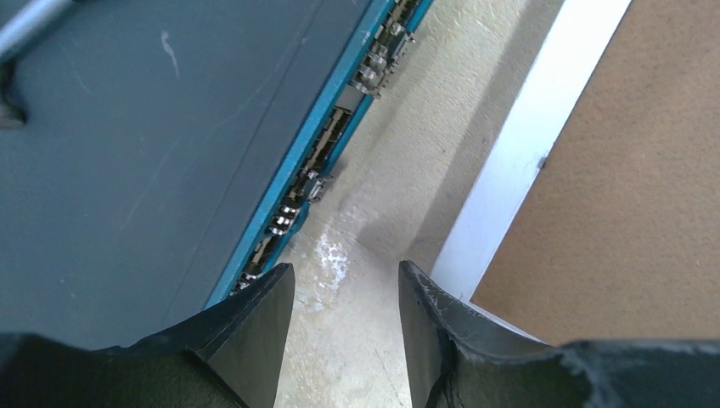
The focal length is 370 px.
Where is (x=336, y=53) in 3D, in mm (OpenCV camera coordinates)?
(-10, -52, 122)

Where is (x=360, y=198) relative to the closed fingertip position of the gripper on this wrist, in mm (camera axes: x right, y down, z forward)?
(5, -29, 27)

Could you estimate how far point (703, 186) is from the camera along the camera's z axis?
0.13 metres

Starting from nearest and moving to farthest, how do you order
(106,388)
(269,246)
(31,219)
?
(106,388)
(269,246)
(31,219)

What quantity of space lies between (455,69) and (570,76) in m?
0.04

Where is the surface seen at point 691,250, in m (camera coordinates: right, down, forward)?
(0.119, 0.016, 0.132)

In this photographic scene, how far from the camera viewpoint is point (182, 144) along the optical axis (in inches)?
6.01

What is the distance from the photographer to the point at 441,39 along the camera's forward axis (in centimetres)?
15.3

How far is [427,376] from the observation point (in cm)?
8.6

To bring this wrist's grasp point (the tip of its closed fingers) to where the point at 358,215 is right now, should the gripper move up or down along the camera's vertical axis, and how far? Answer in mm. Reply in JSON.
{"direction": "up", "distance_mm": 21}

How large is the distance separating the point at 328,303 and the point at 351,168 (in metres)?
0.07

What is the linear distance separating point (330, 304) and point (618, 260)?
130 mm

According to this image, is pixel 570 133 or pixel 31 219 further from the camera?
pixel 31 219

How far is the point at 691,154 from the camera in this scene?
12.8 cm

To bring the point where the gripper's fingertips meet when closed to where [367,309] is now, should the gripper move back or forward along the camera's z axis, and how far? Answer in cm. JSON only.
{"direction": "forward", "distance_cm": 3.4}

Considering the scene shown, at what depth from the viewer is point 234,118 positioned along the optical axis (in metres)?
0.14

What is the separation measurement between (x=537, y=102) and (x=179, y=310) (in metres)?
0.18

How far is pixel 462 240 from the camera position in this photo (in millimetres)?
161

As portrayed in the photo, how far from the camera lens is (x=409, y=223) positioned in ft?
0.55

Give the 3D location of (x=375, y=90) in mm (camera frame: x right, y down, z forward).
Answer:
(4, -49, 152)

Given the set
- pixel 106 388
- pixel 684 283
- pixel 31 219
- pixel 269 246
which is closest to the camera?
pixel 106 388

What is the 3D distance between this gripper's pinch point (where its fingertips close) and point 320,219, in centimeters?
4.4

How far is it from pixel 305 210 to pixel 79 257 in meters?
0.12

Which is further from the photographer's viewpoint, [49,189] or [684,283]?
[49,189]

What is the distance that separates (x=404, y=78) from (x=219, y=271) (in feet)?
0.38

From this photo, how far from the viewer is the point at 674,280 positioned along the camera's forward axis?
135 millimetres
